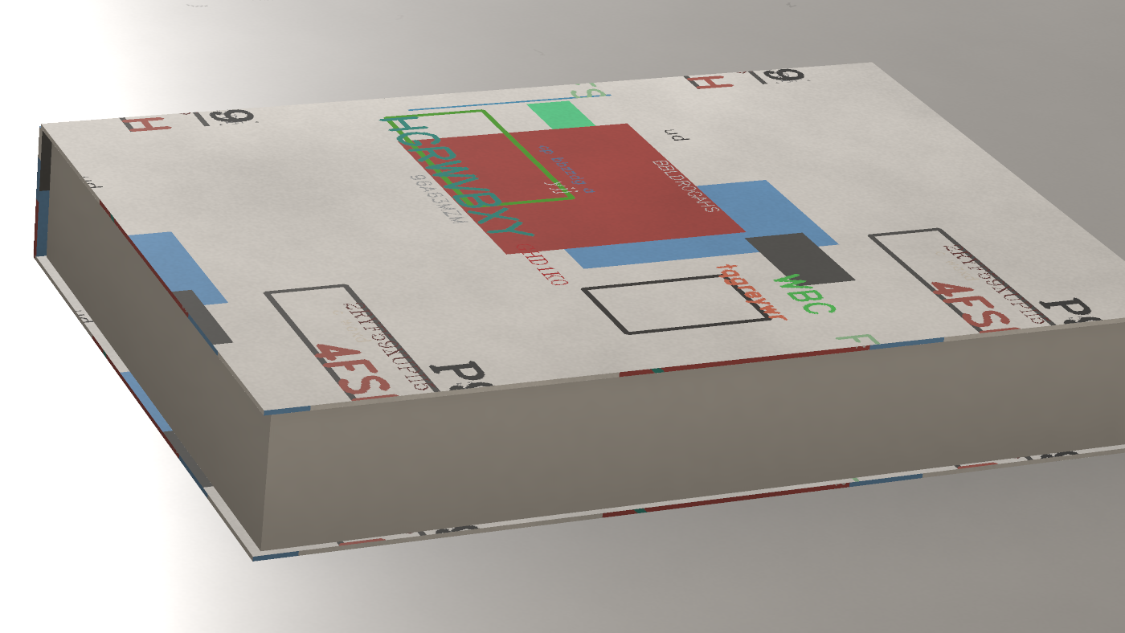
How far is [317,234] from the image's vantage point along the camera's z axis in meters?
0.75

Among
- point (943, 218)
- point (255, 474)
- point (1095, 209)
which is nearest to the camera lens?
point (255, 474)

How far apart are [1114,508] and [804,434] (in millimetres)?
63

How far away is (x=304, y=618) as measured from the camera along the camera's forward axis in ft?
2.21

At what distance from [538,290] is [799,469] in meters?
0.06

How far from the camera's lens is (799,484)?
737 millimetres

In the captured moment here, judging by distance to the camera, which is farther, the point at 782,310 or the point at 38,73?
the point at 38,73

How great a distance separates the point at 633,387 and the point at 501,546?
0.04 m

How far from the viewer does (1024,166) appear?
0.90m

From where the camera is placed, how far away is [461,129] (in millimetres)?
802

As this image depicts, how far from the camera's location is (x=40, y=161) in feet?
2.58

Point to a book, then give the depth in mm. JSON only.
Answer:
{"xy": [577, 300], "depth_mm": 732}

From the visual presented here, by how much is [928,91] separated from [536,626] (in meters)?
0.29

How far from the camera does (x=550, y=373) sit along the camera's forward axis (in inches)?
27.65

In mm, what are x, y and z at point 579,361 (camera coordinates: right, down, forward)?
(3, 8, 708)

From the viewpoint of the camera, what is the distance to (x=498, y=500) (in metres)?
0.71

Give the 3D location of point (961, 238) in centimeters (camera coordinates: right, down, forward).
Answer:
(8.0, -1.6, 77.7)
